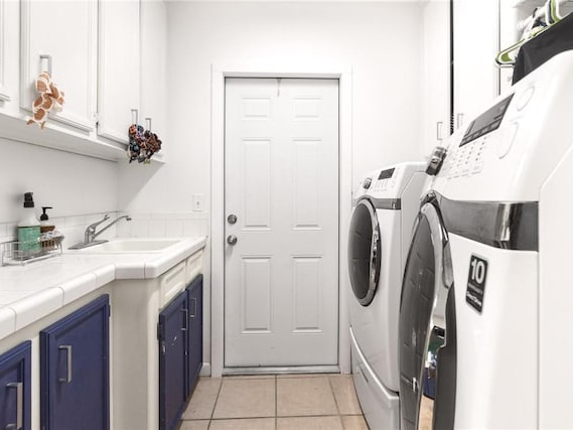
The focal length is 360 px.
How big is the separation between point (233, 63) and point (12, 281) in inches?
74.1

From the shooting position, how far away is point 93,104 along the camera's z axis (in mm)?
1534

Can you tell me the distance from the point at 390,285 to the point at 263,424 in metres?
1.08

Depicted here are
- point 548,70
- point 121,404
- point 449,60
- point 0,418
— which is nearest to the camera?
point 548,70

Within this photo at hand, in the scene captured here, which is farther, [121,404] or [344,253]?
[344,253]

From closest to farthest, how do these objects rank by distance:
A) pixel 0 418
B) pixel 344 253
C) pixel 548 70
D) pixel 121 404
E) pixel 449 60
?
1. pixel 548 70
2. pixel 0 418
3. pixel 121 404
4. pixel 449 60
5. pixel 344 253

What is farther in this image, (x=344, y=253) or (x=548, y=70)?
(x=344, y=253)

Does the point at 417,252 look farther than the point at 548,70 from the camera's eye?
Yes

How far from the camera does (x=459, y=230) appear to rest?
2.15 feet

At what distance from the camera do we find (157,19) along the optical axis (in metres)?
2.22

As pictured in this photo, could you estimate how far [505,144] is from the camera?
0.57 metres

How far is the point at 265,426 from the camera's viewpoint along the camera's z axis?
6.25ft

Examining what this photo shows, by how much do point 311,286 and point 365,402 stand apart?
33.6 inches

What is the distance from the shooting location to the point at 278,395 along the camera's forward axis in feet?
7.26

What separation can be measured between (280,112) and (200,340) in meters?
1.62

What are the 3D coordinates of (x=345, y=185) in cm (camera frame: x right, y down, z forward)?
(41, -20, 249)

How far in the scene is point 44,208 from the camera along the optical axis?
1.58 meters

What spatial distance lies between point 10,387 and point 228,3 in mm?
2439

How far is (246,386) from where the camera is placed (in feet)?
7.63

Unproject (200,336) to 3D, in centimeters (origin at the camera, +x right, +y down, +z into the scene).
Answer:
(-55, 78, 232)

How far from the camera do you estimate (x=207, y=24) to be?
244 cm

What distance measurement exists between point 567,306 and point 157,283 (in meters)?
1.34

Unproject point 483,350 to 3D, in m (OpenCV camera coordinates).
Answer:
(0.29, 0.20, 0.54)
